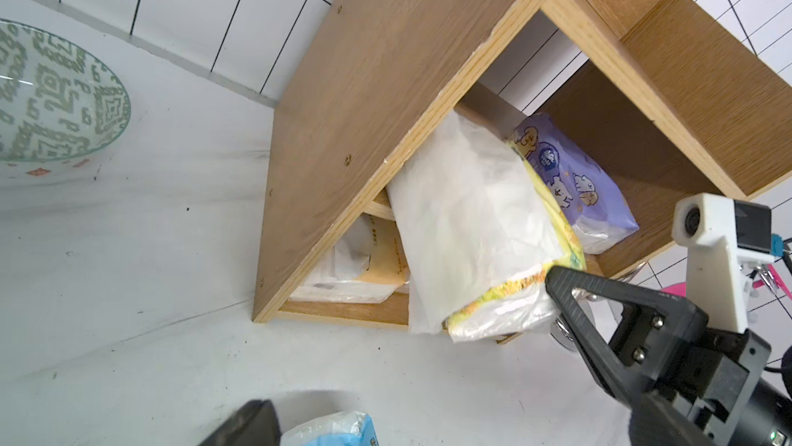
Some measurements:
What's the lateral misalignment of the purple pack @ 588,194 relative to the jaws? A rough figure will do. Tell me briefly.

For the purple pack @ 588,194: 141 millimeters right.

What's the lateral misalignment of the patterned bowl @ 4,101 relative to the jaws? A rough figure will do. Tell me briefly.

For the patterned bowl @ 4,101: 318 millimeters left.

As the gripper's camera sees it, which way, up or down, to aim at the patterned bowl @ 4,101? Answer in a sentence.

I'd say up.

how much further forward from fingertips to the purple pack @ 588,194
A rough figure will do. Tell me briefly.

268 millimeters ahead.

